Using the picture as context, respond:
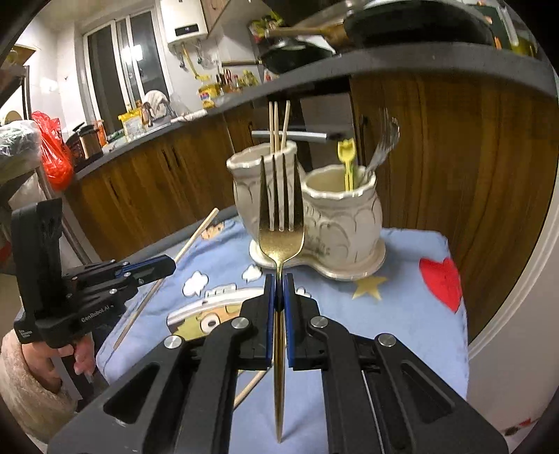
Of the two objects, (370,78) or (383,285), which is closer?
(383,285)

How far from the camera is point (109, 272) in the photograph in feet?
0.55

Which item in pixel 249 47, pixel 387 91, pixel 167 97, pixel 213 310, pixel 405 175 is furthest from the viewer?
pixel 167 97

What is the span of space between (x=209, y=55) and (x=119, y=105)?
2.961 feet

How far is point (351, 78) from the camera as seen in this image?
356mm

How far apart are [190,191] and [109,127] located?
1123 mm

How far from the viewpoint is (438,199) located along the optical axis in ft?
1.04

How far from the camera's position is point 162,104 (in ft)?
4.21

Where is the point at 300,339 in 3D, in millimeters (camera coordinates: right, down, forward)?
(9, 41, 71)

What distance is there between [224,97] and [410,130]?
4.432 ft

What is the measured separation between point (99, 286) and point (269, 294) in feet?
0.47

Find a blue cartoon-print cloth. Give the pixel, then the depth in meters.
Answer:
(384, 314), 0.194 meters

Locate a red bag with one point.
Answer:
(52, 150)

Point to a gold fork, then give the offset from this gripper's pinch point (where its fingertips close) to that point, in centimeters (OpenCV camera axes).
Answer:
(281, 243), offset (0.2, -2.7, 0.8)

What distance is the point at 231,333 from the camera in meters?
0.07

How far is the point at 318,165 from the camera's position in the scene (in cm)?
63.1

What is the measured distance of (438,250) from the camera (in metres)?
0.24

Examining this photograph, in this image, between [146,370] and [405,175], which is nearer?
[146,370]

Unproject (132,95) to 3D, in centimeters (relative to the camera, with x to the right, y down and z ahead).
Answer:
(-127.6, -119.0, 130.5)

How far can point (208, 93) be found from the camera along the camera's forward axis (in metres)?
1.36
